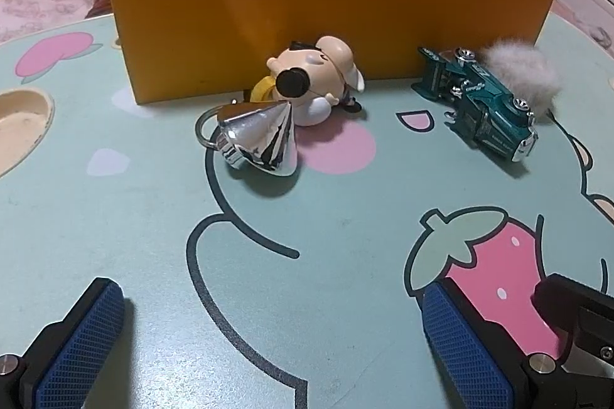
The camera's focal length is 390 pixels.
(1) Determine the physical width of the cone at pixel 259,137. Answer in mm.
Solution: 28 millimetres
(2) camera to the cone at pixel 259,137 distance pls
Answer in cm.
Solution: 13.2 centimetres
